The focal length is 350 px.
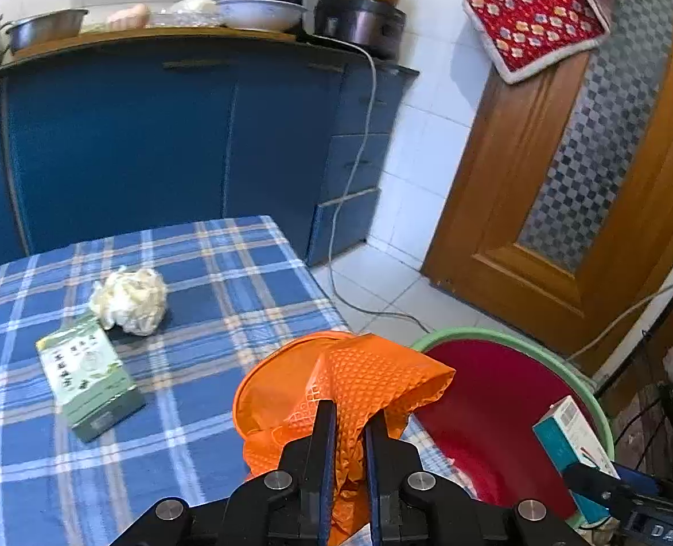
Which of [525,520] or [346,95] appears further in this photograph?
[346,95]

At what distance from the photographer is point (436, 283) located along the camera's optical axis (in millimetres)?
1396

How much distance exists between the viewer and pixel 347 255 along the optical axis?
4.852 feet

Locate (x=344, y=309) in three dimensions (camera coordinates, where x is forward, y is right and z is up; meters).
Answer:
(1.202, 0.027, -0.123)

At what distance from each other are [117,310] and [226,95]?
593mm

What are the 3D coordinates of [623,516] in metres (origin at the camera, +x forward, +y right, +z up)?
(0.108, 0.156, -0.126)

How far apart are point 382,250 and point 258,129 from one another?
2.961 feet

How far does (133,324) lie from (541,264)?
1.242 metres

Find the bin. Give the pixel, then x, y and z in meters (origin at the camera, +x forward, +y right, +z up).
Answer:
(500,387), at (0.393, 0.205, -0.139)

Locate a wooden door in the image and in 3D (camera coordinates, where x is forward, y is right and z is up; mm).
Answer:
[591,186], at (920, 825, 316)

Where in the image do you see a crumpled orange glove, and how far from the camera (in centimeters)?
(345, 381), 11.1 centimeters

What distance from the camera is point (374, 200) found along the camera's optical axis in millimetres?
1450

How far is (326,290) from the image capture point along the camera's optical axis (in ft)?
4.153

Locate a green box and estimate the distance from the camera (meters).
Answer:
(86, 381), 0.182 meters

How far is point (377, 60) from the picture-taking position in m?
0.958

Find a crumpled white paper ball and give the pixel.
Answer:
(131,301)

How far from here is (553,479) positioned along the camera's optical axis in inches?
12.21

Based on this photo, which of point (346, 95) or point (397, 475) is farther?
point (346, 95)

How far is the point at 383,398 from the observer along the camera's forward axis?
10.3 cm

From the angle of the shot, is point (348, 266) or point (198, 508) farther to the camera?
point (348, 266)

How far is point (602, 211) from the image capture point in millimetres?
929

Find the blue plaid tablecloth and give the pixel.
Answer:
(18, 472)

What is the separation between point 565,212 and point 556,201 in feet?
0.157
